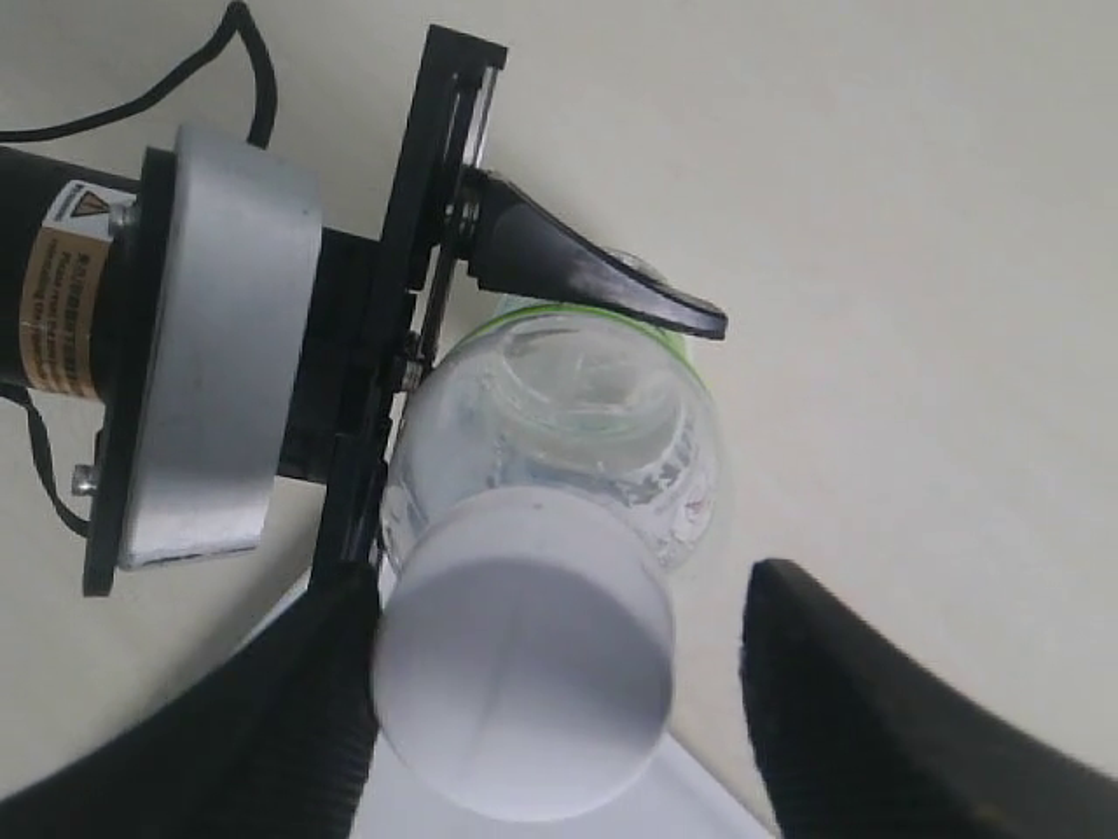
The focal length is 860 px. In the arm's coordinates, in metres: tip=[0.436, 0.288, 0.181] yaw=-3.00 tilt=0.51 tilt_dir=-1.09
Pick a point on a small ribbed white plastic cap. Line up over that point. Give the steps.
Small ribbed white plastic cap: at (526, 672)
Going straight down, the gripper lands at: (568, 624)
Gap right in the picture ≈ 0.000 m
Gap up in the picture ≈ -0.001 m
Picture right, in the arm's axes = (cos(yaw), sin(yaw)) = (cos(-3.00), sin(-3.00)) = (-0.990, -0.141)
Picture up, in the arm's axes = (-sin(yaw), cos(yaw)) = (0.141, -0.990)
Move = gap right · picture right + gap up · picture up = 0.000 · (-0.990, -0.141) + (-0.001) · (0.141, -0.990) = (0.000, 0.001) m
Goal = tip + move = (0.436, 0.288) + (0.000, 0.001) = (0.436, 0.289) m
Distance to move = √(0.000² + 0.001²) = 0.001 m
Already lined up (within 0.02 m)? 0.001 < 0.02, so yes
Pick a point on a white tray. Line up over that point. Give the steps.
White tray: at (708, 813)
Going straight down, the gripper lands at: (568, 624)
Gap right in the picture ≈ 0.020 m
Gap up in the picture ≈ -0.092 m
Picture right, in the arm's axes = (cos(yaw), sin(yaw)) = (cos(-3.00), sin(-3.00)) = (-0.990, -0.141)
Picture up, in the arm's axes = (-sin(yaw), cos(yaw)) = (0.141, -0.990)
Move = gap right · picture right + gap up · picture up = 0.020 · (-0.990, -0.141) + (-0.092) · (0.141, -0.990) = (-0.033, 0.088) m
Goal = tip + move = (0.436, 0.288) + (-0.033, 0.088) = (0.403, 0.376) m
Distance to move = √((-0.033)² + 0.088²) = 0.094 m
Already lined up (within 0.02 m)? 0.094 ≥ 0.02, so no
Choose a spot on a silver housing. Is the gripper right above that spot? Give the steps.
Silver housing: at (201, 350)
Going straight down, the gripper lands at: (568, 624)
Gap right in the picture ≈ -0.054 m
Gap up in the picture ≈ 0.038 m
Picture right, in the arm's axes = (cos(yaw), sin(yaw)) = (cos(-3.00), sin(-3.00)) = (-0.990, -0.141)
Picture up, in the arm's axes = (-sin(yaw), cos(yaw)) = (0.141, -0.990)
Move = gap right · picture right + gap up · picture up = -0.054 · (-0.990, -0.141) + 0.038 · (0.141, -0.990) = (0.059, -0.030) m
Goal = tip + move = (0.436, 0.288) + (0.059, -0.030) = (0.495, 0.258) m
Distance to move = √(0.059² + (-0.030)²) = 0.066 m
Lined up (within 0.02 m)? 0.066 ≥ 0.02, so no
